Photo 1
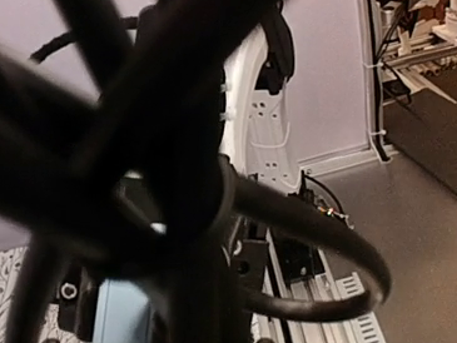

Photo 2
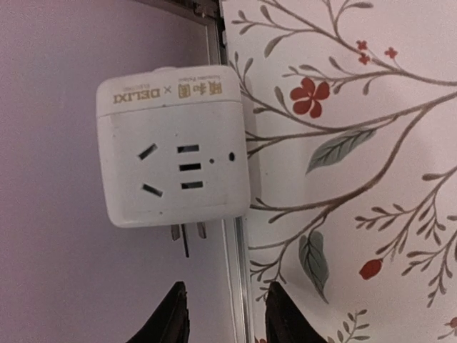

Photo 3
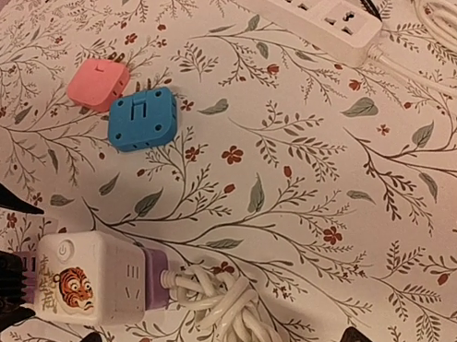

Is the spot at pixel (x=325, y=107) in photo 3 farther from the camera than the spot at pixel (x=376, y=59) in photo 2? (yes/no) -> yes
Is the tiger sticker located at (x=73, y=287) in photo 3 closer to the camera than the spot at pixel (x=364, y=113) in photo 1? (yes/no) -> yes
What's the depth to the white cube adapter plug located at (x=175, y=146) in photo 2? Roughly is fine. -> 83 millimeters
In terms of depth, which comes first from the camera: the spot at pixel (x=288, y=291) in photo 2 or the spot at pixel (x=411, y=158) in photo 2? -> the spot at pixel (x=411, y=158) in photo 2
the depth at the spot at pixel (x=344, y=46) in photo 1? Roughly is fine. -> 801 millimeters
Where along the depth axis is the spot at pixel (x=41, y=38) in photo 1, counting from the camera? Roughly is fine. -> 697 millimeters
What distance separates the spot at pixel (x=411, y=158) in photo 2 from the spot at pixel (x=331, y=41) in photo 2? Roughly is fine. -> 50 millimeters
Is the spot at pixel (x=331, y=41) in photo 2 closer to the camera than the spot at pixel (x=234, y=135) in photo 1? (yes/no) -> yes
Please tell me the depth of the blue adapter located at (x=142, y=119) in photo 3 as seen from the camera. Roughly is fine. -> 277 millimeters
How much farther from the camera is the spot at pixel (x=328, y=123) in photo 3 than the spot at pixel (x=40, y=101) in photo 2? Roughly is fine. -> 172 millimeters
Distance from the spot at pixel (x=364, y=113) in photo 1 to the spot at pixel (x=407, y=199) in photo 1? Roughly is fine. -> 217 millimeters
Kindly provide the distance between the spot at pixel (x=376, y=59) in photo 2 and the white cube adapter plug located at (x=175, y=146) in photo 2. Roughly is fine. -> 77 millimeters
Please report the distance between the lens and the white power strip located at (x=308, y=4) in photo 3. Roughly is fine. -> 268 millimeters
